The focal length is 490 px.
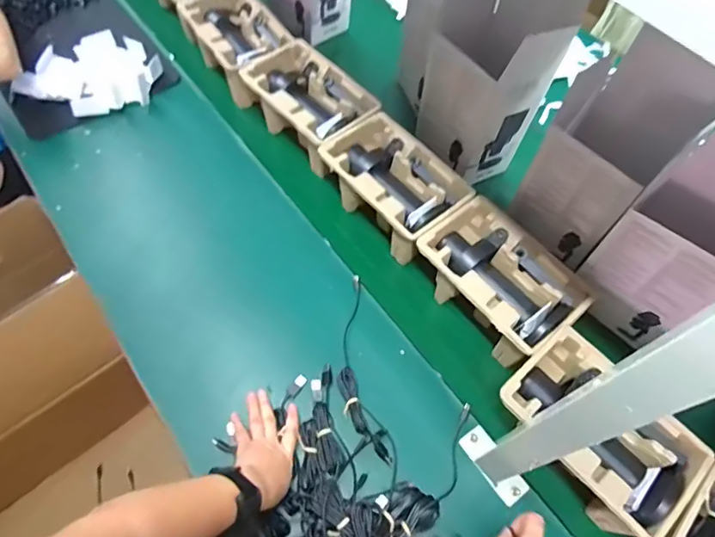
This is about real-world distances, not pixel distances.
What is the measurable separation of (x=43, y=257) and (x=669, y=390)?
119.9 cm

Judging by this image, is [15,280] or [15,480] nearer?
[15,480]

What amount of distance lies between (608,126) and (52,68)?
984 millimetres

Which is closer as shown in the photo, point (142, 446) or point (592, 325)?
point (592, 325)

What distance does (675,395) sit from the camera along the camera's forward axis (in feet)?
1.025

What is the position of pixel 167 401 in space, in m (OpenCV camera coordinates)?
(-0.263, 0.184, 0.678)

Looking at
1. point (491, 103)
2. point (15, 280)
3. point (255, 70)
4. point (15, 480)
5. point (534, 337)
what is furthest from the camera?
point (15, 280)

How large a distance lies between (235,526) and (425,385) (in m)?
0.320

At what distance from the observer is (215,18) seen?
3.123 ft

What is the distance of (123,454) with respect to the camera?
1.068 m

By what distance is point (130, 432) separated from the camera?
108.1 centimetres

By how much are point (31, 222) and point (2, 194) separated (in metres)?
0.141

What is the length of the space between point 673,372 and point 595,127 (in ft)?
1.763

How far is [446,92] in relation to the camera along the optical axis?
81.3cm

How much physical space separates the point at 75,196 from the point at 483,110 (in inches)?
27.39

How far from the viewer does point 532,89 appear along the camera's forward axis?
0.751 metres

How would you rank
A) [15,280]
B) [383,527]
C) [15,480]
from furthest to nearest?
[15,280], [15,480], [383,527]

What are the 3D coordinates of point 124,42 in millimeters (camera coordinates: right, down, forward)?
(-458, -442, 961)

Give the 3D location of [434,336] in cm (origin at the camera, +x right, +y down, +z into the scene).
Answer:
(12.5, 11.0, 79.9)

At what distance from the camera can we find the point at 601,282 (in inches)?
26.82

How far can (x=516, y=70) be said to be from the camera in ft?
2.308

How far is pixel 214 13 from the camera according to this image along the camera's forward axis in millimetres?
955

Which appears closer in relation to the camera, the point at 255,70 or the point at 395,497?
the point at 395,497
